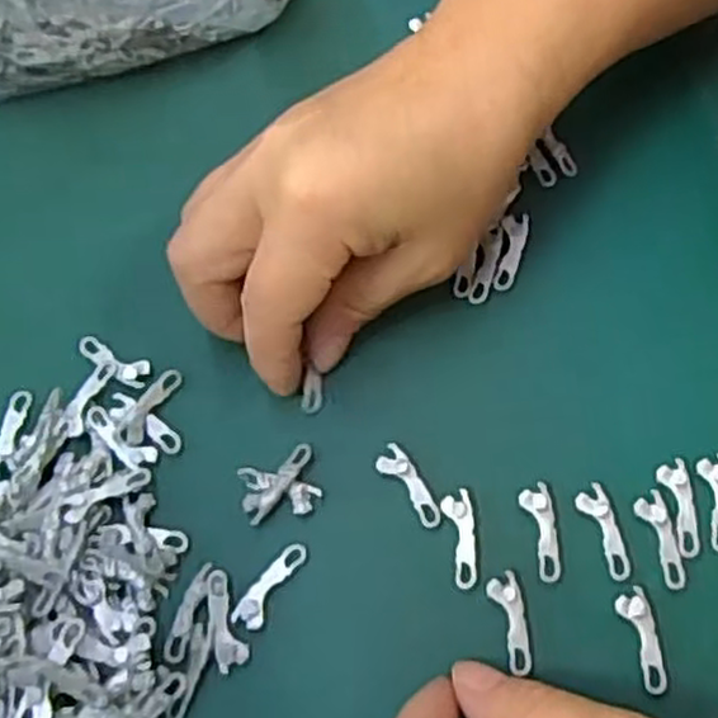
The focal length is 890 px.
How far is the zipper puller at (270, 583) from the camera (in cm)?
27.3
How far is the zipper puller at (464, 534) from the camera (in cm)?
27.6
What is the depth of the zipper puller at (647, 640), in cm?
26.3
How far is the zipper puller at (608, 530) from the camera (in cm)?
27.5
